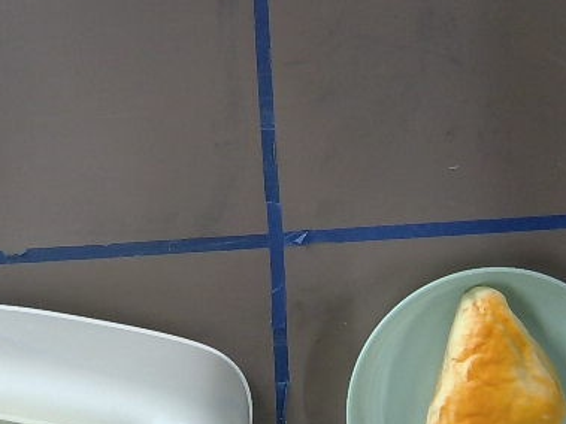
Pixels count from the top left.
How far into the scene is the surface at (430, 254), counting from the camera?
It's roughly 49.0 cm from the lens.
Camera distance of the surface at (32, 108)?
47.3 cm from the camera.
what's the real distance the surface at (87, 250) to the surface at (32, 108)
Roughly 10.4 cm in a straight line.
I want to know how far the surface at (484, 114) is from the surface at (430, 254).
About 10.3 cm.
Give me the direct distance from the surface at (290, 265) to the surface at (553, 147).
Estimated: 19.9 cm.
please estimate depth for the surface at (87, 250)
Roughly 47.7 cm.
